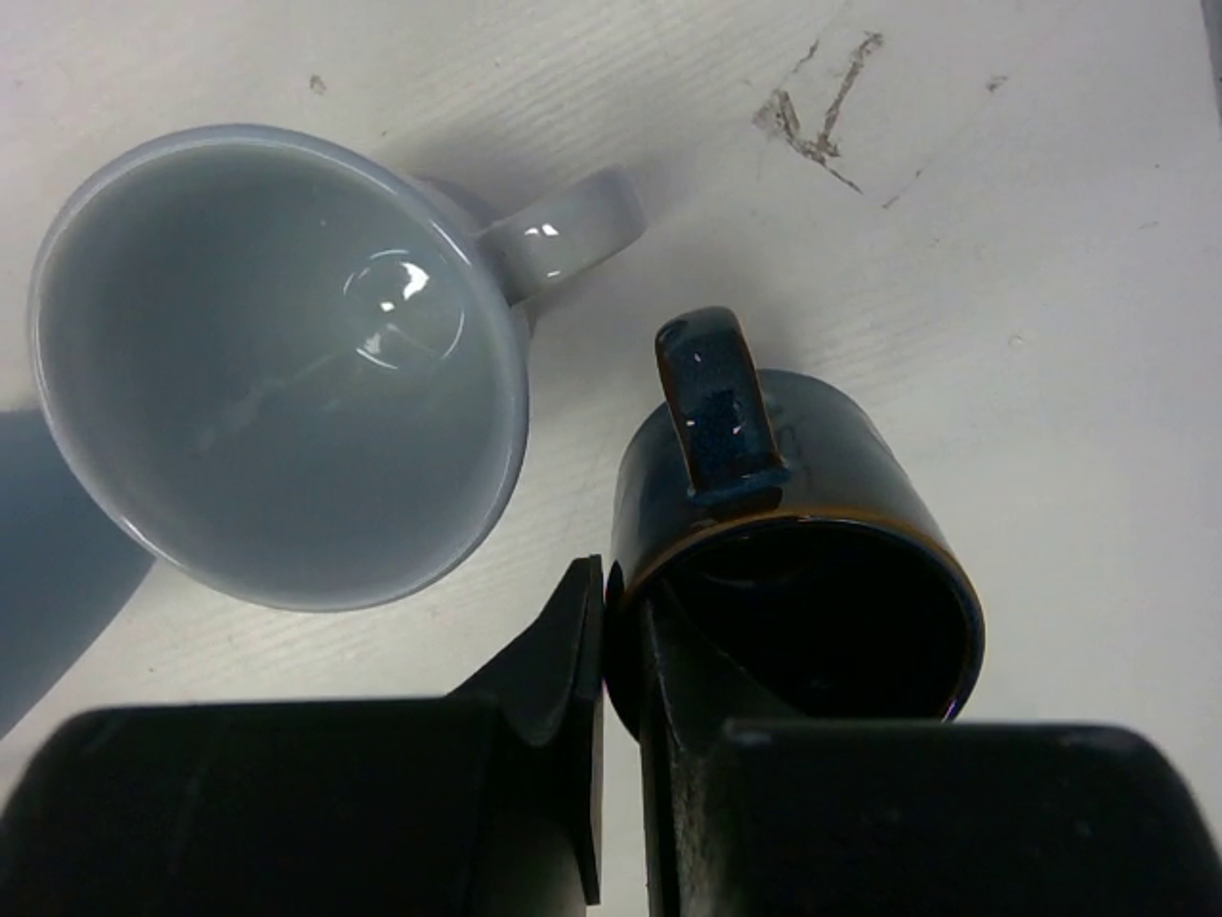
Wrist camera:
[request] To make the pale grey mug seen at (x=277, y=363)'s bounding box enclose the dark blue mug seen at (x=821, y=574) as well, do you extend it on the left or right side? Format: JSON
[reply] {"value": "right"}
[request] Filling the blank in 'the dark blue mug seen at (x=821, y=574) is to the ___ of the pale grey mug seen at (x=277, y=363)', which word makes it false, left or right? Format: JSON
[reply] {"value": "left"}
